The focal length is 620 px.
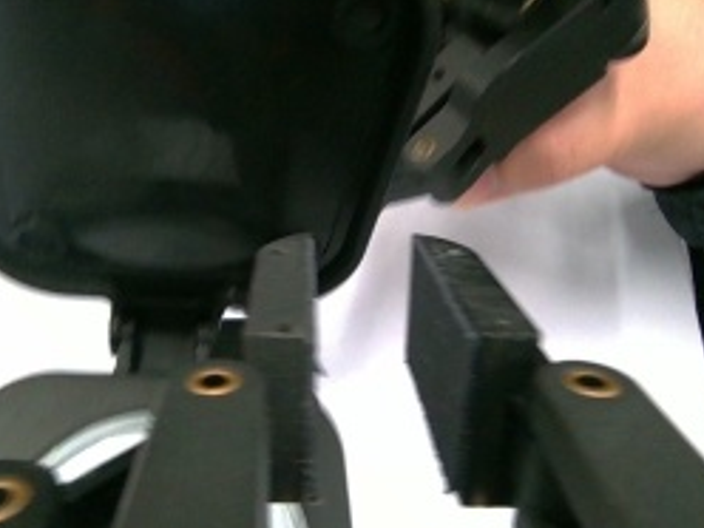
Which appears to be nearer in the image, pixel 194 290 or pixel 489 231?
pixel 194 290

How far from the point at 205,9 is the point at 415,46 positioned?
0.031 m

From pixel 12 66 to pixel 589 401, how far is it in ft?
0.283

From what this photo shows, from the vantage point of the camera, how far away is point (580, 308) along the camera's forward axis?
277mm

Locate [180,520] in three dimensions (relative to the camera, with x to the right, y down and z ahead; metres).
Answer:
(-0.015, 0.022, 0.052)

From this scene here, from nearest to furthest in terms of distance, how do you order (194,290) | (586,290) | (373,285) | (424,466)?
1. (194,290)
2. (424,466)
3. (373,285)
4. (586,290)

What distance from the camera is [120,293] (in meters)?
0.114

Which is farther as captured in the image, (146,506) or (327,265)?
(327,265)

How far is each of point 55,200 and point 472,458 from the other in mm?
77

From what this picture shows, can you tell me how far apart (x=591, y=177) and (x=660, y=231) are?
0.140 feet

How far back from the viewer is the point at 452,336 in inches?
3.22

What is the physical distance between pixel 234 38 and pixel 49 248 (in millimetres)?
51

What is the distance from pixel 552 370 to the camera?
0.246ft

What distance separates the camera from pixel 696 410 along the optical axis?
265 mm

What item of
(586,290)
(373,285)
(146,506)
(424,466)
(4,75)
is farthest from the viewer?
(586,290)

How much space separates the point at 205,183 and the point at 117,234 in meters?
0.019

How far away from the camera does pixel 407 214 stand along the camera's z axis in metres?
0.279

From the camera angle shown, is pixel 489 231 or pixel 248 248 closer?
pixel 248 248

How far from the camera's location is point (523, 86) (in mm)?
142

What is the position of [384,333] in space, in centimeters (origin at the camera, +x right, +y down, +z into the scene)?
(1.2, 2.7, 24.0)

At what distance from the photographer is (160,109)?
0.303ft

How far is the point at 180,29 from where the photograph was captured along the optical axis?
8.5 centimetres

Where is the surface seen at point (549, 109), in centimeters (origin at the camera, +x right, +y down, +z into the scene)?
(4.6, -3.7, 15.1)
